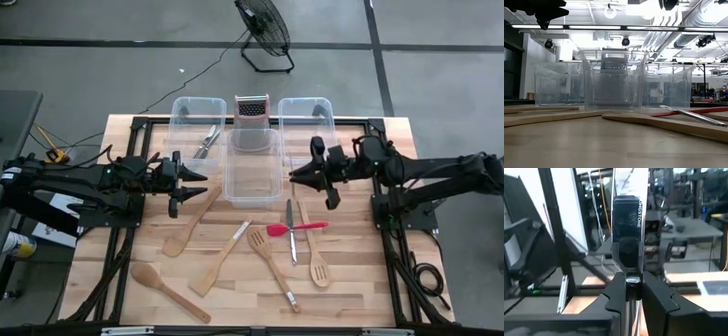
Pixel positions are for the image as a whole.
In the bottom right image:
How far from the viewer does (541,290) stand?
2.825ft

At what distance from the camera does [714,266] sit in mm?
2683

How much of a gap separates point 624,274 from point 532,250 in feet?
2.972

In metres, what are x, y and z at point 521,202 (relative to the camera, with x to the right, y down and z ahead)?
(-1.546, -0.822, 2.683)

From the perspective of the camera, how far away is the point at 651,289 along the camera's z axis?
7.8cm

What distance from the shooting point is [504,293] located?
2389 millimetres

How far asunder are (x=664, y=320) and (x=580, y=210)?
402.8cm

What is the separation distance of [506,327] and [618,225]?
6.1 centimetres

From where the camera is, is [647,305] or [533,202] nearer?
[647,305]

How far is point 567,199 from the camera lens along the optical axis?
11.626 feet

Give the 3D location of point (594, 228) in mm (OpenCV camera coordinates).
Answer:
(-535, -571, 4012)

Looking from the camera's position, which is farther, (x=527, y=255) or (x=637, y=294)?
(x=527, y=255)

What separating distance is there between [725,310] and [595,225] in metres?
3.653

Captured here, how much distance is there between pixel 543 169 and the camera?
568 millimetres

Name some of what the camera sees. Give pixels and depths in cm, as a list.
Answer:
- shiny metal utensil [626, 224]: 8.2 cm

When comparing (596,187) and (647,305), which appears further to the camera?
(596,187)

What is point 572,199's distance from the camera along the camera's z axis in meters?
3.624

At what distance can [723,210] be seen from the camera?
3.510 metres
